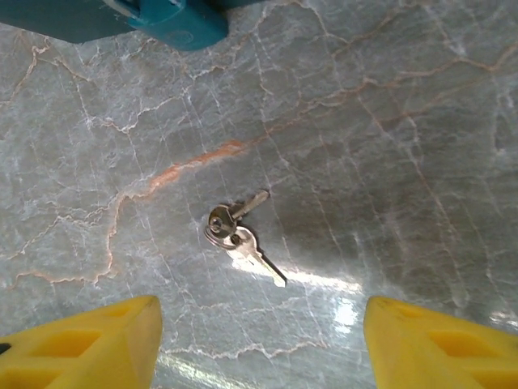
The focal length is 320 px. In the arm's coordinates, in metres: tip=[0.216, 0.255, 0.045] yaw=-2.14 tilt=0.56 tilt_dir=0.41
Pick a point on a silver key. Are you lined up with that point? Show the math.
Silver key: pixel (245, 250)
Going straight down, the gripper lands at: (300, 273)
Offset right in the image ~ -0.024 m
Offset up in the image ~ 0.006 m
Image right, in the arm's axes = (cos(yaw), sin(yaw)) = (cos(-2.14), sin(-2.14)) = (-0.539, -0.842)
Image up, in the arm's axes = (-sin(yaw), cos(yaw)) = (0.842, -0.539)
Move = offset right * image right + offset up * image up = -0.024 * (-0.539, -0.842) + 0.006 * (0.842, -0.539) = (0.018, 0.017) m
Goal = tip + move = (0.216, 0.255) + (0.018, 0.017) = (0.234, 0.272) m
Length of the move = sqrt(0.018**2 + 0.017**2) = 0.025 m
Lined up (within 0.02 m)? 0.025 >= 0.02, so no
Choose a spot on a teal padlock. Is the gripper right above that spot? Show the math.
Teal padlock: pixel (186, 24)
Going straight down, the gripper lands at: (300, 273)
Offset right in the image ~ -0.035 m
Offset up in the image ~ 0.088 m
Image right, in the arm's axes = (cos(yaw), sin(yaw)) = (cos(-2.14), sin(-2.14)) = (-0.539, -0.842)
Image up, in the arm's axes = (-sin(yaw), cos(yaw)) = (0.842, -0.539)
Move = offset right * image right + offset up * image up = -0.035 * (-0.539, -0.842) + 0.088 * (0.842, -0.539) = (0.093, -0.018) m
Goal = tip + move = (0.216, 0.255) + (0.093, -0.018) = (0.309, 0.237) m
Length of the move = sqrt(0.093**2 + (-0.018)**2) = 0.095 m
Lined up (within 0.02 m)? 0.095 >= 0.02, so no
